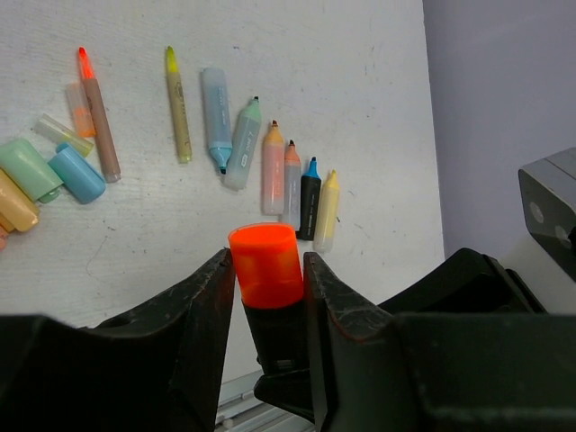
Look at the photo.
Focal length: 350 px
Looking through the camera, the spot at pixel (227, 121) is about 14 in away.
Out of the spot at pixel (164, 342) and the spot at pixel (92, 292), closest to the camera is the spot at pixel (164, 342).
Between the spot at pixel (353, 238) and the spot at pixel (187, 171), the greater distance from the camera belongs to the spot at pixel (353, 238).
The camera is separated from the spot at pixel (152, 27) by 12 in.
From where the picture was taken, the spot at pixel (212, 50) is about 14 in away.
The straight-line distance between the spot at pixel (353, 238) and the spot at pixel (212, 50) is 11 in.
